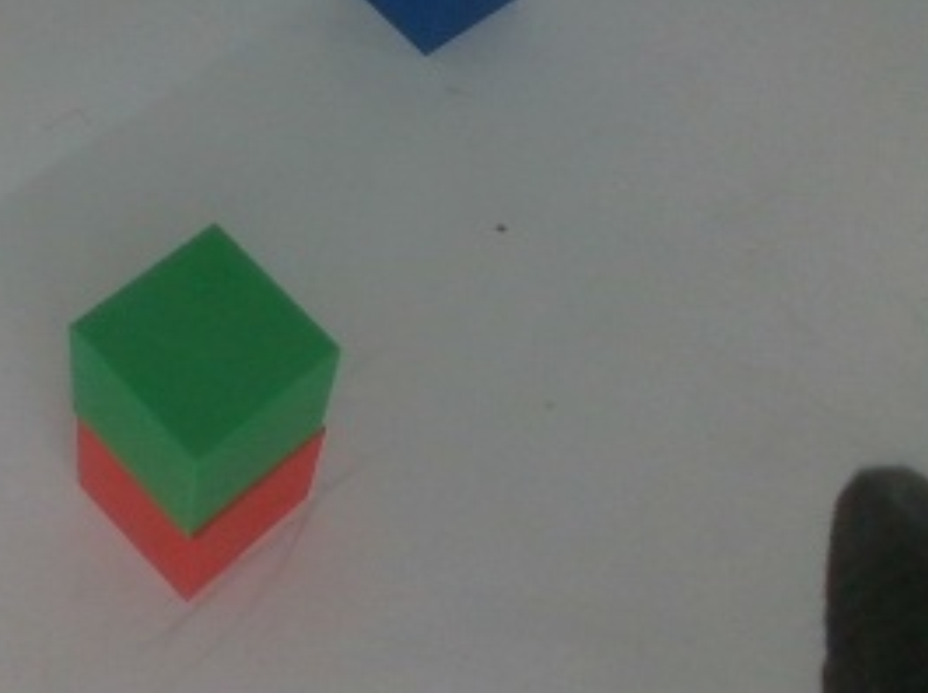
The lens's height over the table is 45.6cm.
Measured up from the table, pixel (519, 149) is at 0.0cm.
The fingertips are 34.3cm off the table.
